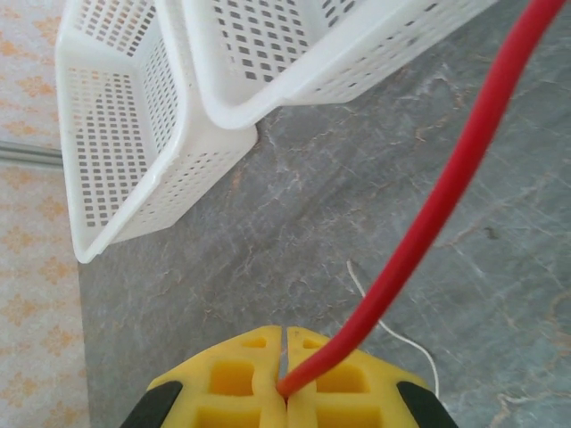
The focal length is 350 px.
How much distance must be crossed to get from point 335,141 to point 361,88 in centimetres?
4.7

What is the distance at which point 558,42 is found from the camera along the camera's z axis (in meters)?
0.18

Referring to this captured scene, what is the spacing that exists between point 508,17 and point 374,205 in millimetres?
134

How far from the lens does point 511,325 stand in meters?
0.19

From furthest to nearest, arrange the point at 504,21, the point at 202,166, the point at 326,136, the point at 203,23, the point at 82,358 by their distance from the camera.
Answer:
the point at 82,358 > the point at 202,166 > the point at 326,136 > the point at 203,23 > the point at 504,21

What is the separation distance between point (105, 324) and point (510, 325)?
0.61 metres

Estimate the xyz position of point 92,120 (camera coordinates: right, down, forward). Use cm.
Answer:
(-26.1, -12.0, 45.9)

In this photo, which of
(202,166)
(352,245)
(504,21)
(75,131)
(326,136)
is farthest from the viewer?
(75,131)

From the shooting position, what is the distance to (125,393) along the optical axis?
53.0 centimetres

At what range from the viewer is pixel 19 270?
0.69 metres

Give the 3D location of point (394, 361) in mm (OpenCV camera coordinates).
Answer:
(71, 101, 233)

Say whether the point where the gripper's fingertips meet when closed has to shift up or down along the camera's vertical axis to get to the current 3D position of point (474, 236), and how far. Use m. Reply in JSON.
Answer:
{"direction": "up", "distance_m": 0.020}

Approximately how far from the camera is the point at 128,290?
1.750 feet

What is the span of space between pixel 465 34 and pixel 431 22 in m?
0.05

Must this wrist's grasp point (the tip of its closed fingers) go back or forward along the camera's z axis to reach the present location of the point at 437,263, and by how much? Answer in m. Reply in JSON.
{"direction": "forward", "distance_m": 0.123}

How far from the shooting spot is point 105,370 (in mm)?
589

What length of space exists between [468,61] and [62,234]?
32.88 inches

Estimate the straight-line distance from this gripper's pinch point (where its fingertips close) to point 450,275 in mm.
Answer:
152

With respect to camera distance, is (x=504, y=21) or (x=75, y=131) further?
(x=75, y=131)

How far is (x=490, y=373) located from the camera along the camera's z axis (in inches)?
7.62

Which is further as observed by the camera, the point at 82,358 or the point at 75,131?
the point at 82,358

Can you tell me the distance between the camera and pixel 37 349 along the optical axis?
25.91 inches

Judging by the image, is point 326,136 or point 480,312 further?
point 326,136

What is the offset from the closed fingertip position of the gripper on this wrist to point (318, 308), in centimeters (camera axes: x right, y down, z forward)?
(2.3, 4.3, 18.6)

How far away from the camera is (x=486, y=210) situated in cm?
19.8

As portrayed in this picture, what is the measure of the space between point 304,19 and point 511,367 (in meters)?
0.28

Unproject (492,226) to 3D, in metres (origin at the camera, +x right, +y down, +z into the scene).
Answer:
(0.115, 0.009, 0.196)
